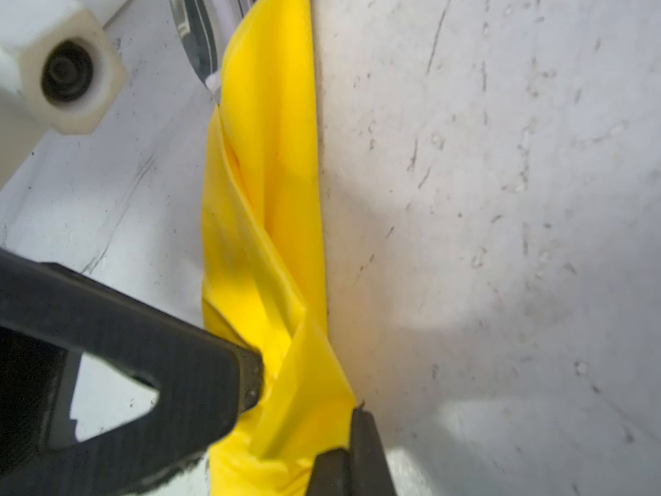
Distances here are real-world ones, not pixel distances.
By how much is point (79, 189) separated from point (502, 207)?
267 millimetres

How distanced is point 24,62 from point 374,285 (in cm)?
9.5

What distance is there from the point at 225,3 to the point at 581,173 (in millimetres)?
135

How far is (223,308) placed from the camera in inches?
4.82

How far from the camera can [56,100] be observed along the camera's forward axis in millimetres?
79

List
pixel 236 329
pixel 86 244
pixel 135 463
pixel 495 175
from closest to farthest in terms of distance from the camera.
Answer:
pixel 135 463 → pixel 495 175 → pixel 236 329 → pixel 86 244

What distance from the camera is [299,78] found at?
11.6 cm

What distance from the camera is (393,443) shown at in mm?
105

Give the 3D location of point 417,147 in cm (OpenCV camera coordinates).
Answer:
(2.5, -2.7, 10.0)

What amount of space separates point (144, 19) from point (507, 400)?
0.246 meters

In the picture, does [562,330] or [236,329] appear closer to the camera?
[562,330]

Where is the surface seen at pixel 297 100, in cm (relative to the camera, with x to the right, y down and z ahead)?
(-1.1, -4.6, 11.6)

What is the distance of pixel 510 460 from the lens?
0.086 metres

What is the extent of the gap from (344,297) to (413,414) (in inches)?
1.46

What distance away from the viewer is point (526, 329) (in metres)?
0.084

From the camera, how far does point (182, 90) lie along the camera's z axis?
0.175 meters

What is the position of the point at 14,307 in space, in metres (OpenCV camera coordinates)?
(-0.055, 0.010, 0.066)

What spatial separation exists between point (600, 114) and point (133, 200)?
212 mm

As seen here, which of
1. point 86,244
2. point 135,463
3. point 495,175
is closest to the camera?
point 135,463

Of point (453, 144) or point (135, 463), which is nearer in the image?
point (135, 463)

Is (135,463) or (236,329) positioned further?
(236,329)

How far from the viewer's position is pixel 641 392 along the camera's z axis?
0.071 m

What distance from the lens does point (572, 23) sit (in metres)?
0.078
